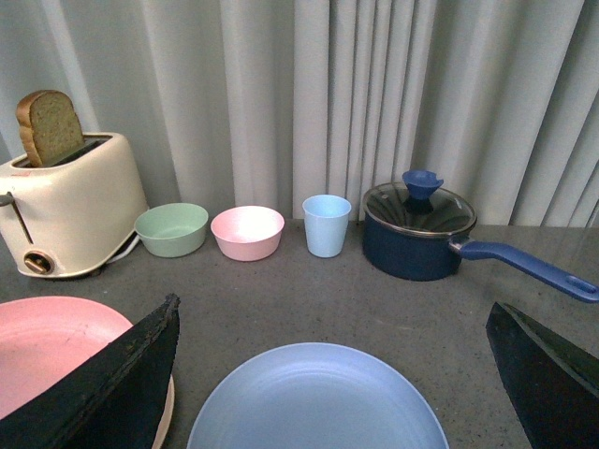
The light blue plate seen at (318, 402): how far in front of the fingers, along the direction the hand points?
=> 0.159 metres from the fingertips.
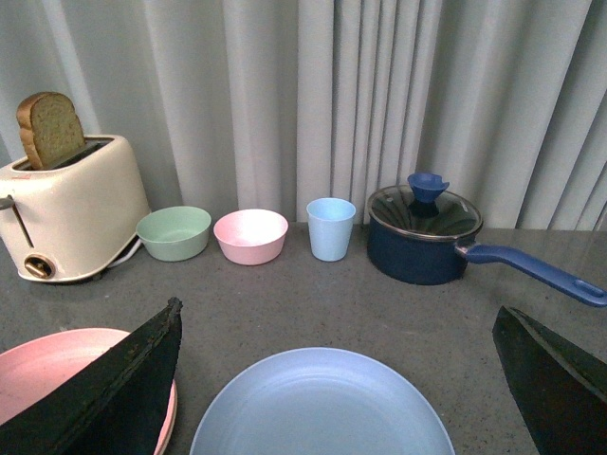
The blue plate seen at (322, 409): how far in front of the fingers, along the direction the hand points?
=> 0.160 metres from the fingertips.
